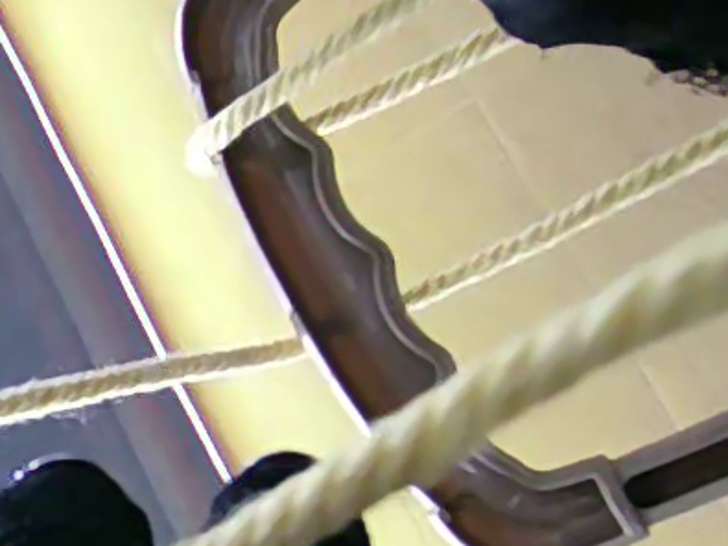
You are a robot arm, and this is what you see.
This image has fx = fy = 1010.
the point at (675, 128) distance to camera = 42.0 cm
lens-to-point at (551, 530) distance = 18.4 cm
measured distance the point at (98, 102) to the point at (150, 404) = 14.7 cm
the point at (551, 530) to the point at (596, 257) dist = 24.9 cm
